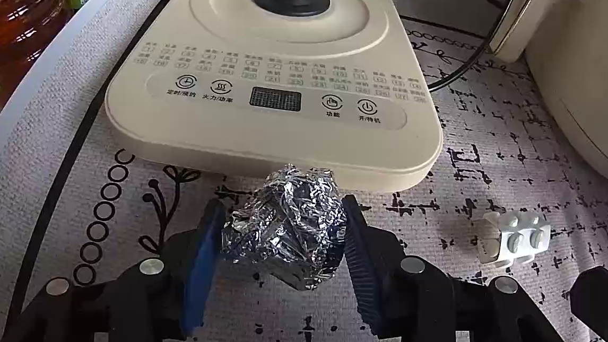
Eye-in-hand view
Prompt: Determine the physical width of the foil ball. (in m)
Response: Probably around 0.035 metres.

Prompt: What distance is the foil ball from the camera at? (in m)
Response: I'd estimate 0.100 metres.

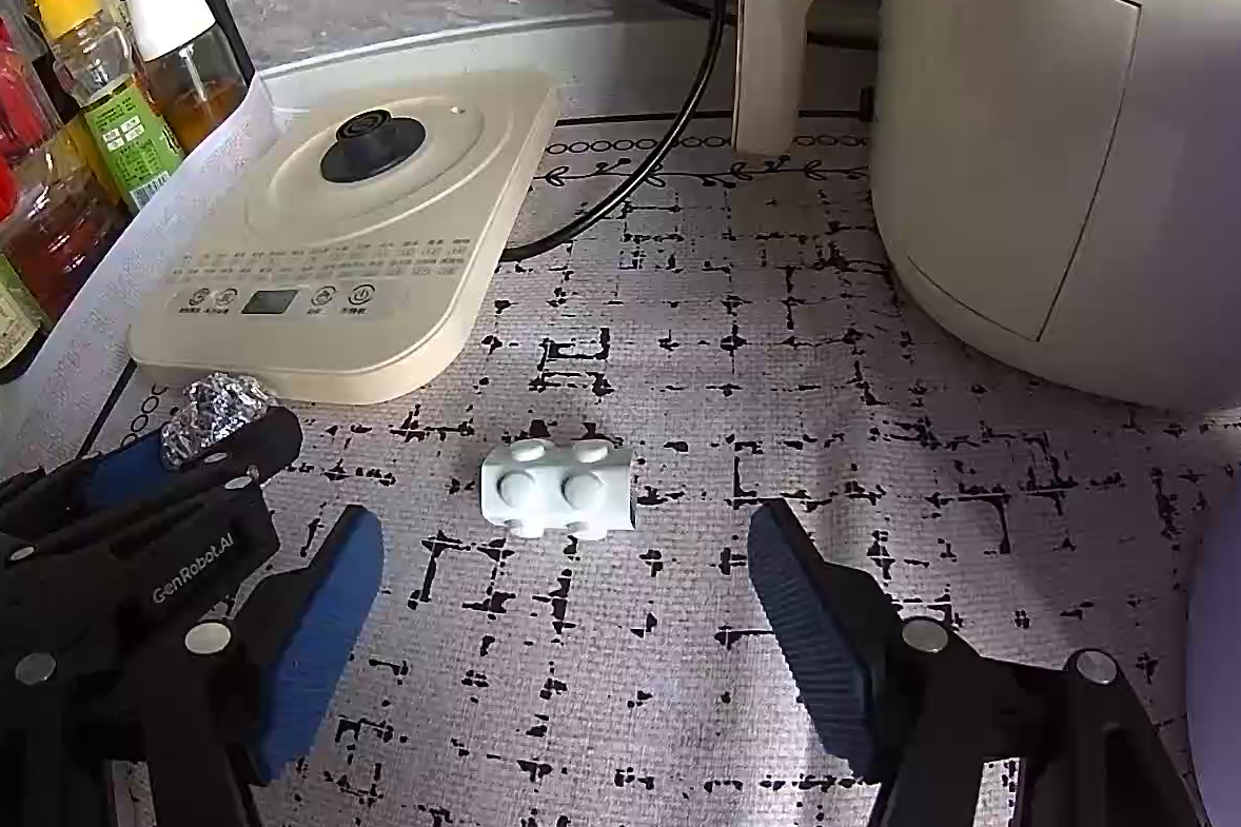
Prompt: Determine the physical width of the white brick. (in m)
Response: Probably around 0.025 metres.

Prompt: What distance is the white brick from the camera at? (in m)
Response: I'd estimate 0.171 metres.

